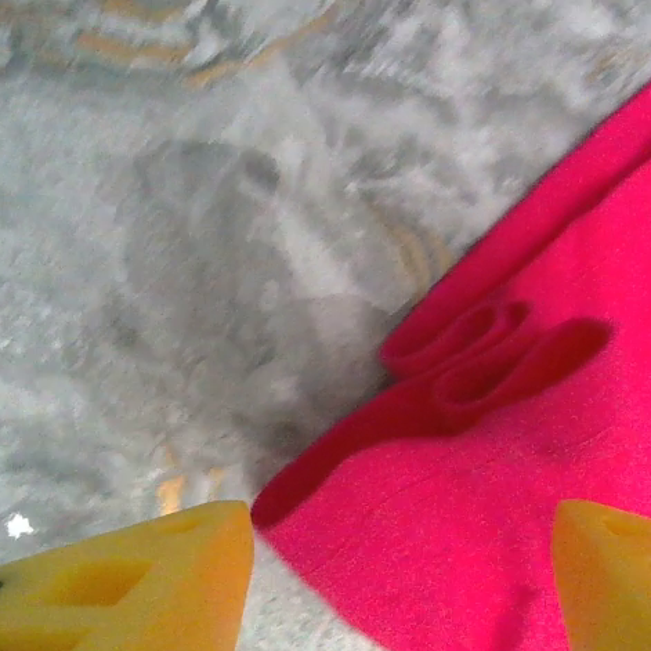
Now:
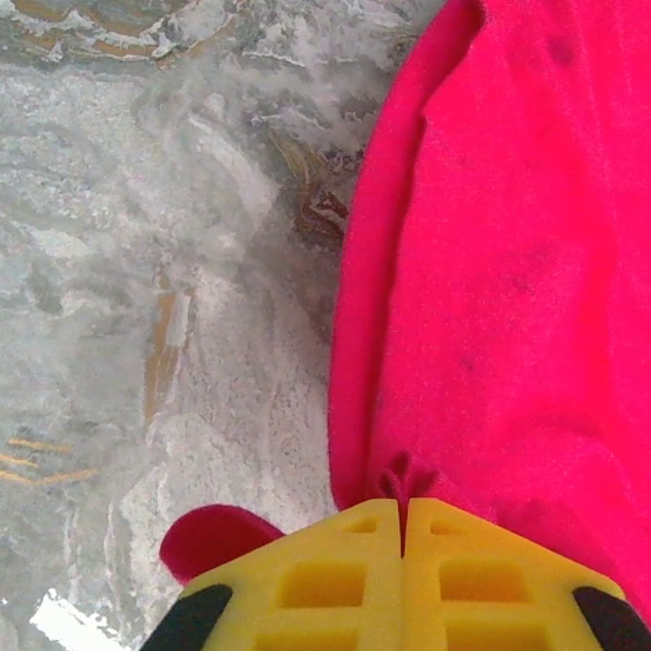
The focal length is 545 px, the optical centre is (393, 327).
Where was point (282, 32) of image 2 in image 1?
[419, 33]
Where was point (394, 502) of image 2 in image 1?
on the gripper
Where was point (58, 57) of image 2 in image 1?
[4, 56]
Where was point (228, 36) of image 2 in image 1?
[324, 34]
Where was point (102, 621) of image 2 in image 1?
out of view
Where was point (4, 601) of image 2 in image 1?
out of view
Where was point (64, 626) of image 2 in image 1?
out of view
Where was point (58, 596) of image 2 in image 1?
out of view
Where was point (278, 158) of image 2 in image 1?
[383, 254]
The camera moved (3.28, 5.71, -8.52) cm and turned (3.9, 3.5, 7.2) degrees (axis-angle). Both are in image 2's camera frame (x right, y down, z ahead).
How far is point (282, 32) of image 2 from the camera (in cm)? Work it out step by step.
Same point in image 1: (419, 33)
Lens distortion: small
With the camera's turn undone = (419, 33) rotated by (-3.9, -3.5, -7.2) degrees = (352, 80)
Parallax in x = 352 - 282 = 70 px
Pixels from centre = 352 - 393 = -41 px
Depth = (focal length × move right - pixels from centre × move ahead) / parallax = (545 × 3.28 - (-41) × (-8.52)) / 70 = (1787.6 - 349.32) / 70 = 1438.28 / 70 = 20.5 cm
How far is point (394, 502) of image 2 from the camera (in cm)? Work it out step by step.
Same point in image 1: it moves with the camera, so can't triangulate
Depth ≈ 8.7 cm
